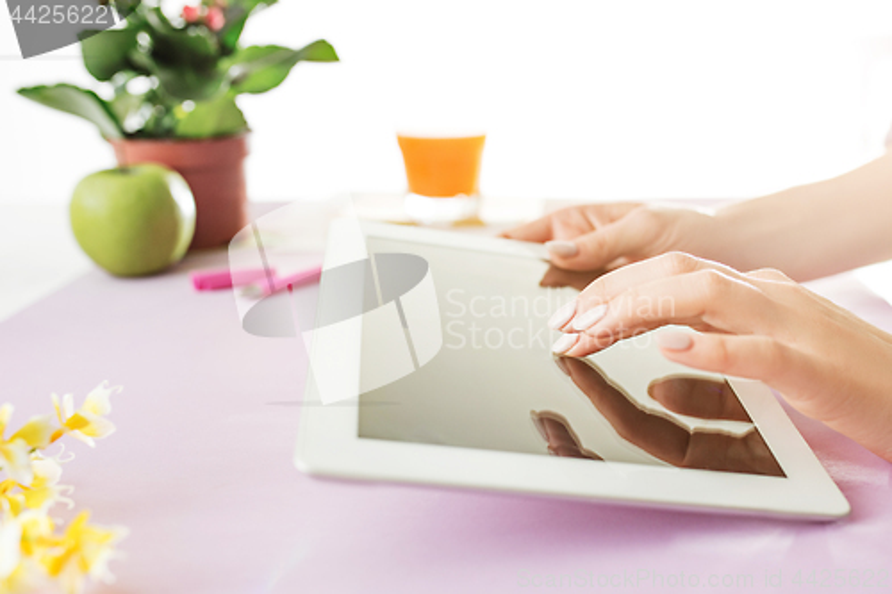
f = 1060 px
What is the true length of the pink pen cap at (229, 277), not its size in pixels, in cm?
approx. 5.1cm

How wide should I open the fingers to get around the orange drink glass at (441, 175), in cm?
approx. 6.1cm

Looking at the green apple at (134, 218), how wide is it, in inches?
approx. 2.9in

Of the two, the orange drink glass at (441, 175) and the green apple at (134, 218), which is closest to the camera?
the green apple

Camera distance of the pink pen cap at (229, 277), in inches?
approx. 26.0in

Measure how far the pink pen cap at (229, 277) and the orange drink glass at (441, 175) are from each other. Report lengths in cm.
approx. 17.6cm

